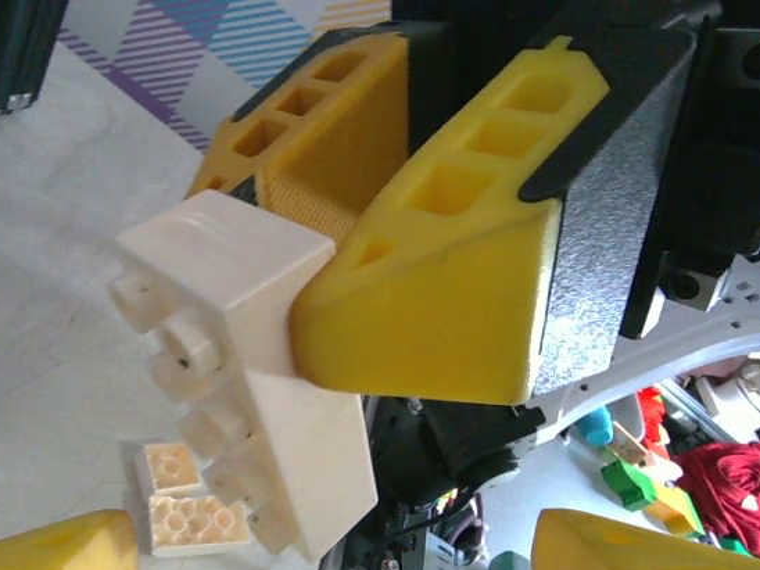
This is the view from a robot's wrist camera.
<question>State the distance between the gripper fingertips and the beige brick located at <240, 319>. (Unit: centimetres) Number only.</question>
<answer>4.5</answer>
